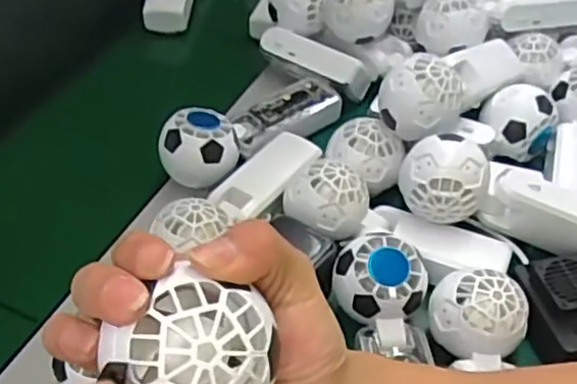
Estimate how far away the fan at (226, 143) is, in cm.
56.9
